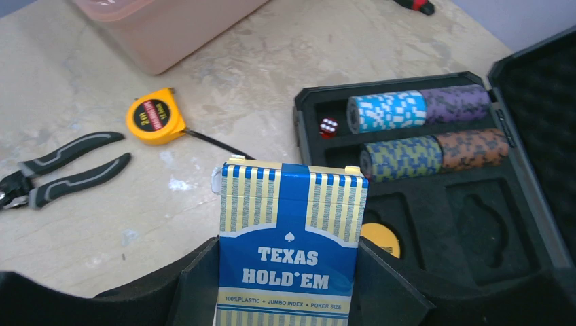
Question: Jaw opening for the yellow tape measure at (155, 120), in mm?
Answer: Approximately 55 millimeters.

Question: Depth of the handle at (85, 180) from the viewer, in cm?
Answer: Approximately 30.4 centimeters.

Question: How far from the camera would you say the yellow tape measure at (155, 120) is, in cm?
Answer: Approximately 31.8 centimeters.

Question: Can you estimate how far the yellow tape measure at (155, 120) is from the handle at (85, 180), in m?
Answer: Approximately 0.094 meters.

